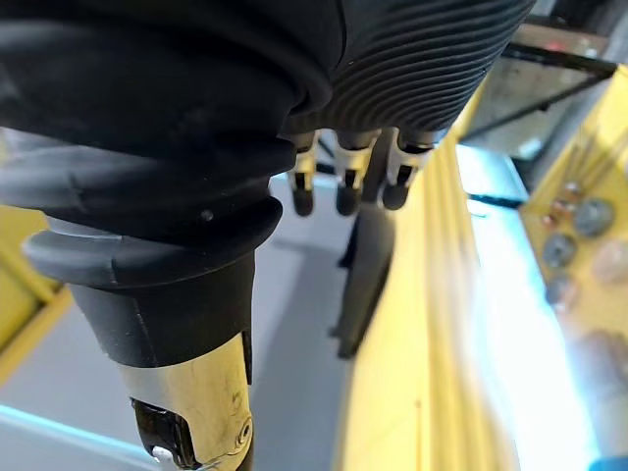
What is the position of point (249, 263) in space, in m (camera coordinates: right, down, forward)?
(-0.015, 0.004, 0.077)

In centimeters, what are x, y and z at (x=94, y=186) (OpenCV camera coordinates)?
(-3.5, -1.0, 4.9)

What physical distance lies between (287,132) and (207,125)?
45 mm

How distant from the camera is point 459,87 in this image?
75 millimetres

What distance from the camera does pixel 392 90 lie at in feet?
0.247

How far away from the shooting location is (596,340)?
0.552 m

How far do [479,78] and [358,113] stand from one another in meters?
0.030

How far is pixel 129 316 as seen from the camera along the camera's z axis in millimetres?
65

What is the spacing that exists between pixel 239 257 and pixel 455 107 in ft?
0.235

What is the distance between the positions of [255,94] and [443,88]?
1.95 inches

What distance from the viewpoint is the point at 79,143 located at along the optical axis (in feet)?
0.157

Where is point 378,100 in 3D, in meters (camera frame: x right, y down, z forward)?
(0.019, -0.039, 0.079)

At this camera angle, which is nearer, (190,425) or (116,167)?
(116,167)

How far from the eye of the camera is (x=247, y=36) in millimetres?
46

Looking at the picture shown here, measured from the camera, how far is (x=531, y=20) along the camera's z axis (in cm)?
111.5

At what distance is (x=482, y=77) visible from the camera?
0.073 metres

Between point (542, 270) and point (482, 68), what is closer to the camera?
point (482, 68)

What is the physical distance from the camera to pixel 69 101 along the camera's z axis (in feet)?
0.140

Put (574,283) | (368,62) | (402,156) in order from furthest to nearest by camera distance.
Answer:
(574,283), (402,156), (368,62)

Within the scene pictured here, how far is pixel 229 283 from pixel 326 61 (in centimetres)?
5.2

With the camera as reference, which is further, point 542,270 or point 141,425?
point 542,270

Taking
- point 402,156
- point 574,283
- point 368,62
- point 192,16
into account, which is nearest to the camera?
point 192,16

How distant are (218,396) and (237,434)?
23mm
